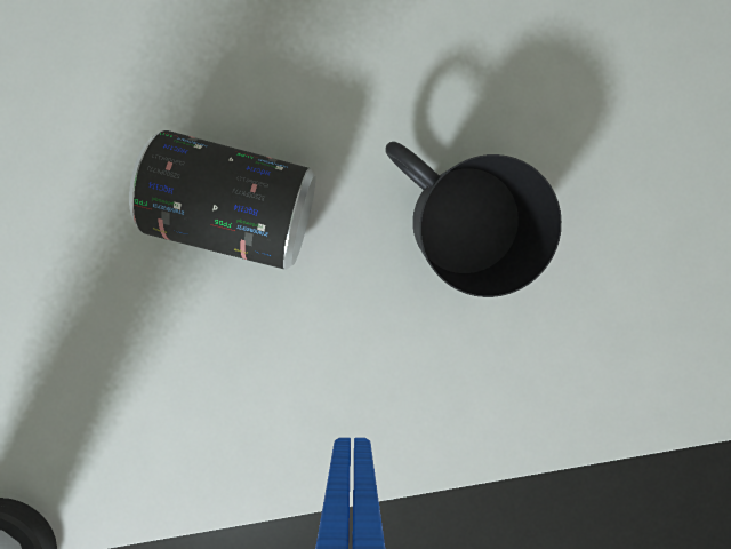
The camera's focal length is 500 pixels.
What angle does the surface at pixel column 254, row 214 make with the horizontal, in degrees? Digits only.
2
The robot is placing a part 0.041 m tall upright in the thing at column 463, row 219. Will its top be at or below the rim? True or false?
True.
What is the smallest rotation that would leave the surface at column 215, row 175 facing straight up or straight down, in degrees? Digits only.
26
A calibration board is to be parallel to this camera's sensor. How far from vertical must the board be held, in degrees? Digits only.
81
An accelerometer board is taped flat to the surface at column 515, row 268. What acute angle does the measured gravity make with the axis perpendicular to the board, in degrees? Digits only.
87
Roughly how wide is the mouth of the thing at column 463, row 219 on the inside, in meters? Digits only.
0.089
